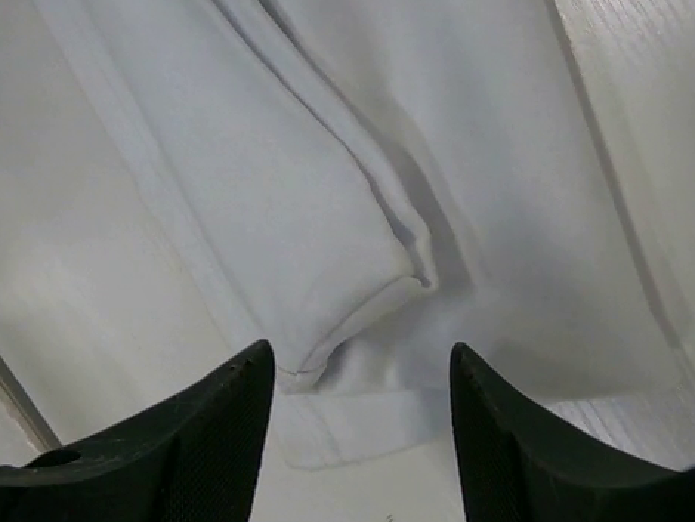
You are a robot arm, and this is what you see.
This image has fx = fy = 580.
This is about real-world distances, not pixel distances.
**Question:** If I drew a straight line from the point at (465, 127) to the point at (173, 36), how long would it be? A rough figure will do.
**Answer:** 99 mm

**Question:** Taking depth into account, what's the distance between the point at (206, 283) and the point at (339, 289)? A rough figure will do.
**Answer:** 79 mm

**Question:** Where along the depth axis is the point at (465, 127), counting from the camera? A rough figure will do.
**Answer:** 158 mm

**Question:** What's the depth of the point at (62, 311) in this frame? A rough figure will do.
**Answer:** 299 mm

